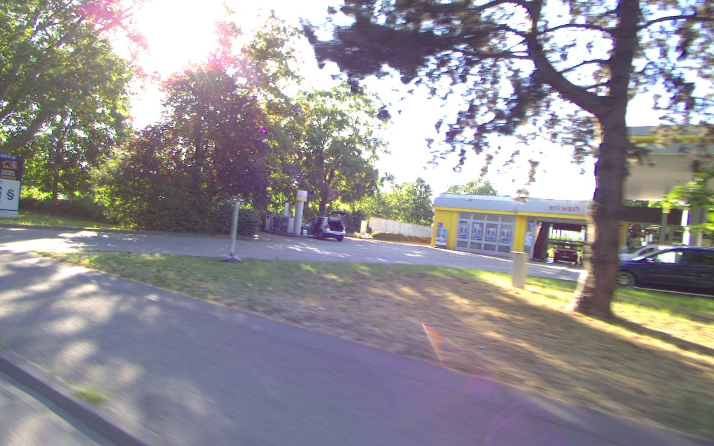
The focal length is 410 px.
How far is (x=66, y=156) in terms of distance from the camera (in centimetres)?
2912

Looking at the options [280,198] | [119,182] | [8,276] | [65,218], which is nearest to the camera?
[8,276]

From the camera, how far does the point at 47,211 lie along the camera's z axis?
91.8ft

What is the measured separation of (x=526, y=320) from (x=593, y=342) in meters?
1.21

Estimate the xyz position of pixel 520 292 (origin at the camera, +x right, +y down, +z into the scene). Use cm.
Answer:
(393, 162, 1004)

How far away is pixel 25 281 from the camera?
6.71m

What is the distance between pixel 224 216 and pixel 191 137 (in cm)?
380

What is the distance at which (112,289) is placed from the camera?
6.66m

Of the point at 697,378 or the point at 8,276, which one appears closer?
the point at 697,378

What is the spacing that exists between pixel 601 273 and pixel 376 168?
110 ft

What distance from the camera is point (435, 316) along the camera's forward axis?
7081 millimetres

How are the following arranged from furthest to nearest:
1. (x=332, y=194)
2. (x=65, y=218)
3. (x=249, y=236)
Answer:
1. (x=332, y=194)
2. (x=65, y=218)
3. (x=249, y=236)

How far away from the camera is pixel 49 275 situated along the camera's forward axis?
7394mm

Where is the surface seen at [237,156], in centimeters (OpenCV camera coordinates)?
(-579, -309, 1977)

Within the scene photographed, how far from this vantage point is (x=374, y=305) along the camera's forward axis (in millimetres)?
7451

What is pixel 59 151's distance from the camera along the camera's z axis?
29.4m

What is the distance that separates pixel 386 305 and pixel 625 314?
16.6 ft

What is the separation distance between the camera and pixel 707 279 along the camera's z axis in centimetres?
1219

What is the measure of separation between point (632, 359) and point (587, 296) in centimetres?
255

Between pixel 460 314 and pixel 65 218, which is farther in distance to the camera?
pixel 65 218

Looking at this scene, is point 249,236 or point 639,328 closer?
point 639,328

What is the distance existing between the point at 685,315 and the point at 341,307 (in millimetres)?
7429

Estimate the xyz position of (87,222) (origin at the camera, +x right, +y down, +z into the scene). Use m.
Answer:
(-17.11, -0.04, 25.52)
